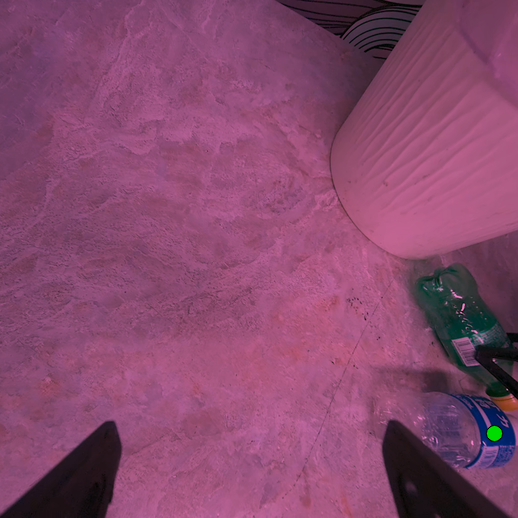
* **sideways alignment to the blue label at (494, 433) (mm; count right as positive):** 240
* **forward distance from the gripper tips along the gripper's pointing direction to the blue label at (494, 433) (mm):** 120
